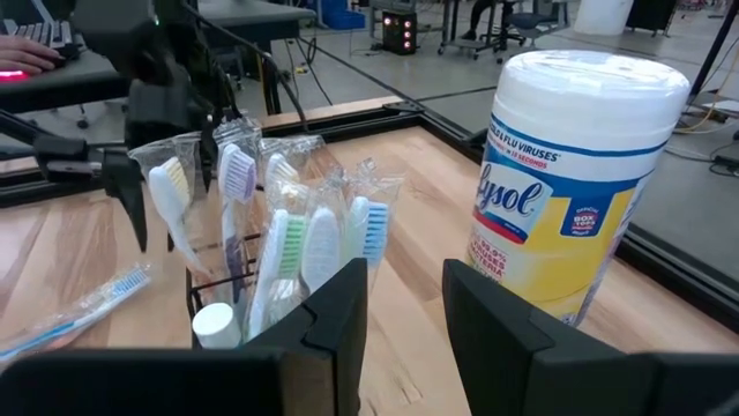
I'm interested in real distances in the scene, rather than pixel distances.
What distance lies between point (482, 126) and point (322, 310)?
3137mm

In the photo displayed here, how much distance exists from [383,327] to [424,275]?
0.078 metres

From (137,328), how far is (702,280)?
20.68 inches

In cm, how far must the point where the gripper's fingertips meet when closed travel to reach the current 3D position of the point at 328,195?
5.0

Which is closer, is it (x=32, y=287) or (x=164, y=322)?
(x=164, y=322)

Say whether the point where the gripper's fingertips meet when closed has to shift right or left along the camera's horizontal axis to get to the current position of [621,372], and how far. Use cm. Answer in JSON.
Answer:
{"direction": "right", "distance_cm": 1.6}

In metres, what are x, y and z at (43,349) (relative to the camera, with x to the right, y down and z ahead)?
(-0.270, 0.117, 0.309)

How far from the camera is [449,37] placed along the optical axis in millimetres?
5181

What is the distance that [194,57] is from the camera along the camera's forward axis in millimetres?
429

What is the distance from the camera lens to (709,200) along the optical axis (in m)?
2.160

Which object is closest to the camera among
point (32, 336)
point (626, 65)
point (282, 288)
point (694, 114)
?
point (282, 288)

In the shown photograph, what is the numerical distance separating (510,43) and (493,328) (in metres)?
5.660

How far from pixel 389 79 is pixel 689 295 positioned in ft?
12.925

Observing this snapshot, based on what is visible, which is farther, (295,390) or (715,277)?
(715,277)

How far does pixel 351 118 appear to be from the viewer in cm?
71.6

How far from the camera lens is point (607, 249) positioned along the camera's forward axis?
0.251 metres

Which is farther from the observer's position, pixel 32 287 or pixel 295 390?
pixel 32 287

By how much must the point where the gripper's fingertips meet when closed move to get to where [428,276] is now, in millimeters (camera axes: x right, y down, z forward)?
(51, 50, 273)

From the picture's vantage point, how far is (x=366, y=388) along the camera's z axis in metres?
0.284

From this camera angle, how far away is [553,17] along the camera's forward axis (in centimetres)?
399.2

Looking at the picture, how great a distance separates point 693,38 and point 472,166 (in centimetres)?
642.9

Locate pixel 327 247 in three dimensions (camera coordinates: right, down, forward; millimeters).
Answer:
(-16, 15, 142)

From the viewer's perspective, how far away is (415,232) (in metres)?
0.443

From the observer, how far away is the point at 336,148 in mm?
636

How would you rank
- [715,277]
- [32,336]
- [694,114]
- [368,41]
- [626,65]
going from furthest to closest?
[368,41] → [694,114] → [715,277] → [32,336] → [626,65]

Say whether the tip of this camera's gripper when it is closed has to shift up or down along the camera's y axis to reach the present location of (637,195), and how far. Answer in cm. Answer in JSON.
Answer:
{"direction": "up", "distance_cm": 2.7}

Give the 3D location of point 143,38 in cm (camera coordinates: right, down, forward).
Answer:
(-18.7, -14.1, 30.8)
